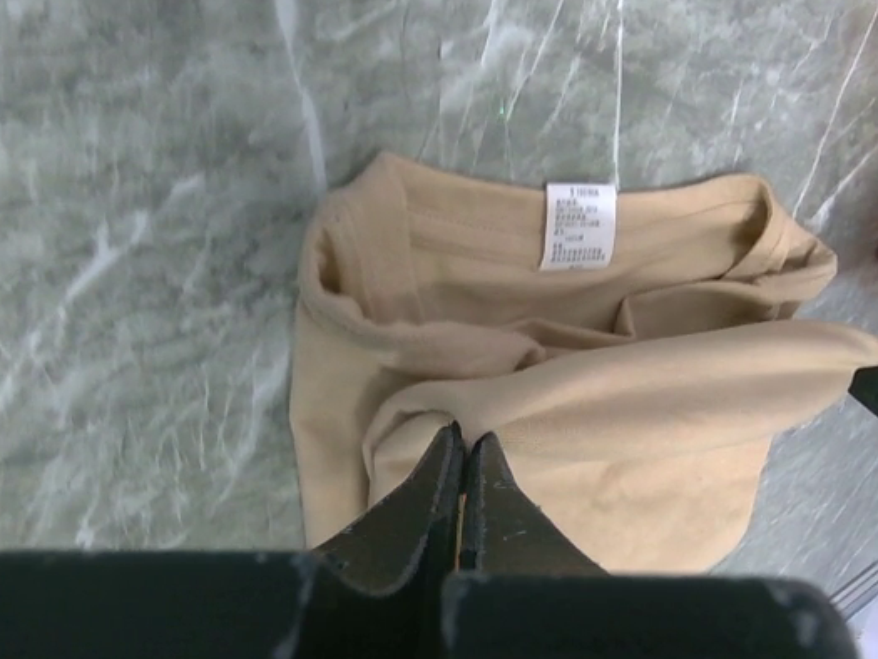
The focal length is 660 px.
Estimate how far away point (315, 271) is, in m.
0.174
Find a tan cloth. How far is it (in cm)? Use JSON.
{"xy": [636, 385], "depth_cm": 21.9}
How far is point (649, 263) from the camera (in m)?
0.263
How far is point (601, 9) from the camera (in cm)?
20.2
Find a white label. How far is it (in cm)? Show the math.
Pixel: (579, 218)
Opposite edges: (577, 268), (580, 184)
Size in the image = √((580 − 577)² + (268 − 184)²) = 84 px
Physical size ≈ 2.9 cm
Distance = focal length × physical size / size in the image = 660 × 2.9 / 84 = 22.8 cm
